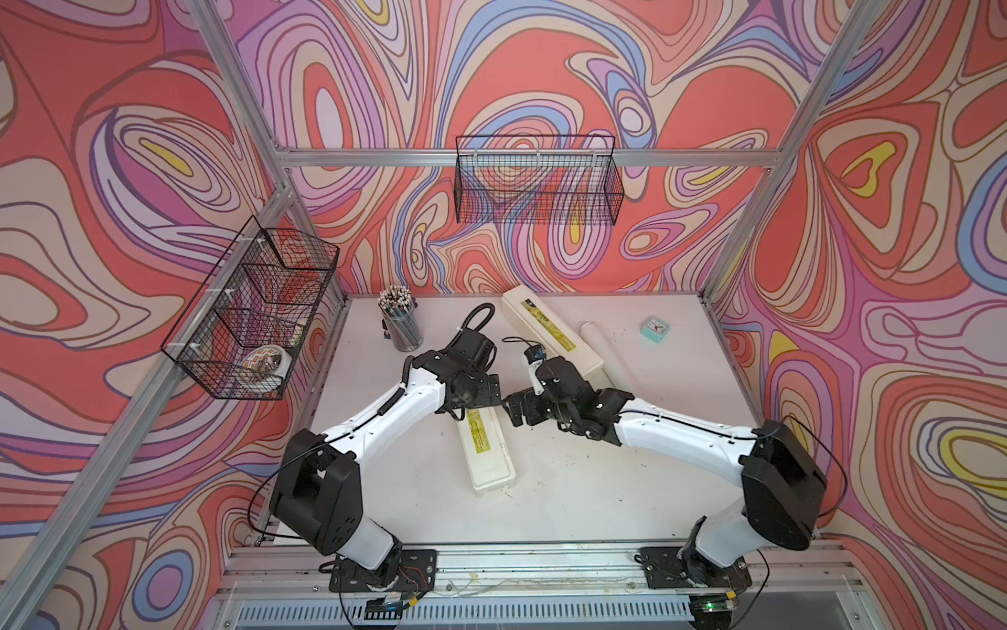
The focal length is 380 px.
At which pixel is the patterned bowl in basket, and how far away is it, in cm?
(274, 359), 74.0 cm
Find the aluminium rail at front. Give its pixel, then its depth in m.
(253, 575), 0.762 m
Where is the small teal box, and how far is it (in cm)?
(654, 329), 111.2 cm
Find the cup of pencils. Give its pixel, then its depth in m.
(399, 305), 0.956 m
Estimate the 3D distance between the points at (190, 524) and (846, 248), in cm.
132.3
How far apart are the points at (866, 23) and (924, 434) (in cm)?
73.6
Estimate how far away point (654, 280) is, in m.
1.245
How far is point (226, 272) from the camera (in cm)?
74.5
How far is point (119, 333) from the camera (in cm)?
55.5
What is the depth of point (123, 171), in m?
0.560
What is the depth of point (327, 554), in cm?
44.4
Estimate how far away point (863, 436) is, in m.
0.715
